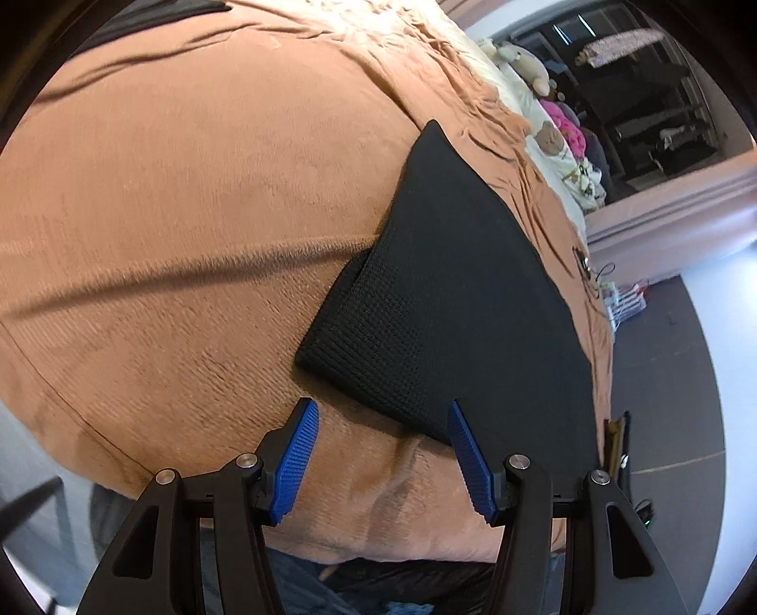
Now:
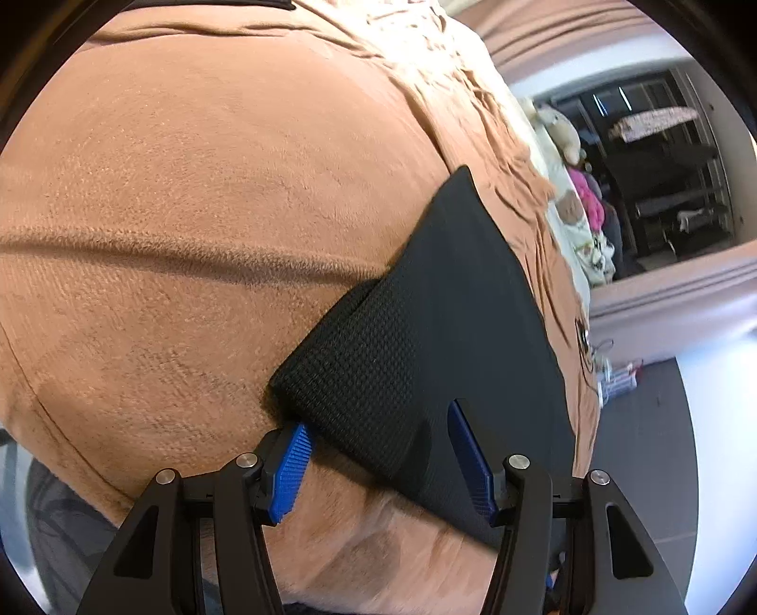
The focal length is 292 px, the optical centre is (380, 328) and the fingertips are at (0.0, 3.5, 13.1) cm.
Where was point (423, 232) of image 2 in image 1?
[403, 194]
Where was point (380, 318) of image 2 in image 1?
[378, 284]
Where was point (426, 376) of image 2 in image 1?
[429, 331]
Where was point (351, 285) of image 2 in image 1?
[347, 259]
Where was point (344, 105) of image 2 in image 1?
[303, 91]
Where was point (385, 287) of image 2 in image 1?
[377, 254]
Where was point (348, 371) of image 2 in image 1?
[360, 336]
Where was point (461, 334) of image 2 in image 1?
[455, 285]
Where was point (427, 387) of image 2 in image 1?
[432, 341]
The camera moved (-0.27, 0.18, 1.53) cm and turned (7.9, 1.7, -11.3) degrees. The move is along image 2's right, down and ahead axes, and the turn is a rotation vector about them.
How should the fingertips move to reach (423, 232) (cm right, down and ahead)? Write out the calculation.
In image 1: (403, 194)
Lens distortion: too large to triangulate
Depth by eye ≈ 19.6 cm
Right of the camera ≈ 3.0 cm
Down from the camera ≈ -6.8 cm
Offset = (right, down, depth) − fingertips = (3.0, -6.8, 19.6) − (0.0, 3.5, 13.1) = (3.0, -10.3, 6.5) cm
Between the fingers? no
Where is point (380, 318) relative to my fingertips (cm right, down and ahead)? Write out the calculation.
In image 1: (378, 284)
Lens distortion: small
Corrected for the turn = (378, 284) rotated by (-7.9, -1.7, 11.3) degrees = (374, 324)
Parallax in x = 374 − 380 = -6 px, too small to triangulate
Depth by eye ≈ 14.2 cm
Right of the camera = (x − centre x) × depth / focal length = (380 − 380) × 14.2 / 292 = 0.0 cm
Down from the camera = (y − centre y) × depth / focal length = (318 − 328) × 14.2 / 292 = -0.5 cm
Offset = (right, down, depth) − fingertips = (0.0, -0.5, 14.2) − (0.0, 3.5, 13.1) = (0.0, -4.0, 1.1) cm
Between the fingers? no
